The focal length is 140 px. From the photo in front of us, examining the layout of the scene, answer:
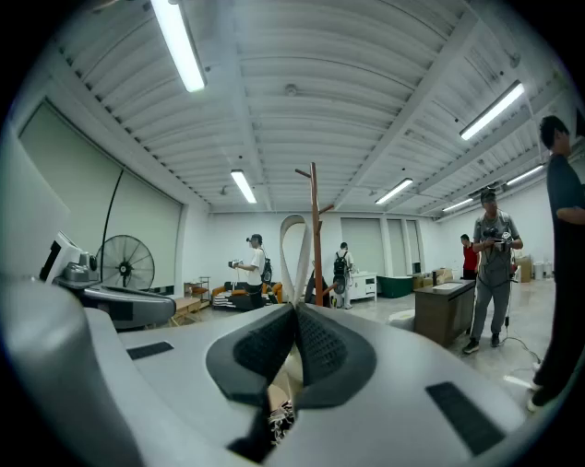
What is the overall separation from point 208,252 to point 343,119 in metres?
5.852

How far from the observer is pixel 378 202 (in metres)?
4.031

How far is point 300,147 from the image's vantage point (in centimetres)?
261.5

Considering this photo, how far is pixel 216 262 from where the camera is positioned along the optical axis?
491.4cm

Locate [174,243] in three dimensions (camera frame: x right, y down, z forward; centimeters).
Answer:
(-385.2, 34.4, 377.8)

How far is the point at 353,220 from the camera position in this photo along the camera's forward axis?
559.4 centimetres

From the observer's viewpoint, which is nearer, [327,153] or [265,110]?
[265,110]

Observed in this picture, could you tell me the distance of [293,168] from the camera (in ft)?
10.761

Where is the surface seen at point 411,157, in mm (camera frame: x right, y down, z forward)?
(2892, -1840, 2523)

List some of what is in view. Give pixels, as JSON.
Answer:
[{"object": "coat rack", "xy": [315, 227]}, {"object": "standing fan", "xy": [125, 265]}]

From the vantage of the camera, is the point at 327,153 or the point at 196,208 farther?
the point at 196,208

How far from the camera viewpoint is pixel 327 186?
4154 mm

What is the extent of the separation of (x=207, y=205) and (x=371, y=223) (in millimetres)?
6893

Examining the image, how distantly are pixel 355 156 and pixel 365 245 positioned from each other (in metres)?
3.814

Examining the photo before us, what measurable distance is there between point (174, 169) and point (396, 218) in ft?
26.966

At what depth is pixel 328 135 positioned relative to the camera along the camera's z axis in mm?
2283

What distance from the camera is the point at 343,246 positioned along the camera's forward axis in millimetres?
4385

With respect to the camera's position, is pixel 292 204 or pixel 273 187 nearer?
pixel 273 187
